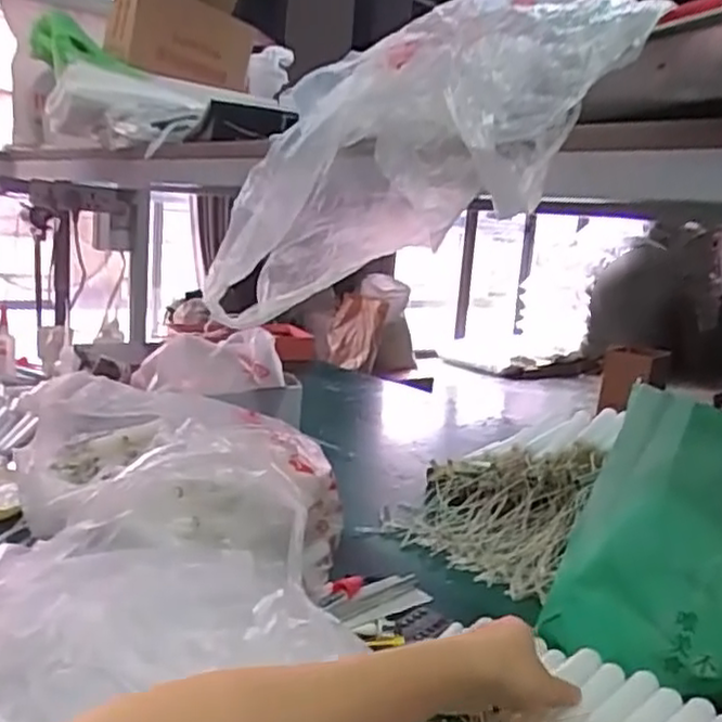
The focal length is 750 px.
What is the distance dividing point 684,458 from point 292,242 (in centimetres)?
35.6

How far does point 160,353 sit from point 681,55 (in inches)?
32.29

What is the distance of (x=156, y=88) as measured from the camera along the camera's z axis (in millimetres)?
1142

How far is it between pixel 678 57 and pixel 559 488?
0.549m

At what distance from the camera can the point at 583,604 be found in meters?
0.608

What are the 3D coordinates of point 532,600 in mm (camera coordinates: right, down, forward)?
(174, 242, 750)

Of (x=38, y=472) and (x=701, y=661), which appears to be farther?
(x=38, y=472)

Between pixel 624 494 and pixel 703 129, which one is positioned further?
pixel 624 494

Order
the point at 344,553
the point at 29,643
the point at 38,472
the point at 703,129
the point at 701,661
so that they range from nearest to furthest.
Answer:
the point at 703,129 → the point at 29,643 → the point at 701,661 → the point at 38,472 → the point at 344,553

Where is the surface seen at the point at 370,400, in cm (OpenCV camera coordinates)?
(2.0, 8.7, 163.5)

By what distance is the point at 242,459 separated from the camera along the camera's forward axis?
1.770 ft

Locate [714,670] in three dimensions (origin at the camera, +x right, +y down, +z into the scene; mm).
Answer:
(257, 225, 535)

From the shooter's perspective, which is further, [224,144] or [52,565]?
[224,144]

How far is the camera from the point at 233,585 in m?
0.550

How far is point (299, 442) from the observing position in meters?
0.776

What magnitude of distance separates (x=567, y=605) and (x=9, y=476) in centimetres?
70.0

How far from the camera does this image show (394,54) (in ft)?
1.784

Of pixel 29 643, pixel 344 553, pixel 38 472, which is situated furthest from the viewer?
pixel 344 553

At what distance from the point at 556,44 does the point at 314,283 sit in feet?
0.872

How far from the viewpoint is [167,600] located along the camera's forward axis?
1.767ft

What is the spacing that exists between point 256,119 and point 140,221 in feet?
3.426

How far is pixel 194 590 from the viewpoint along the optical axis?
0.545m

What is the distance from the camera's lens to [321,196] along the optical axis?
0.638m
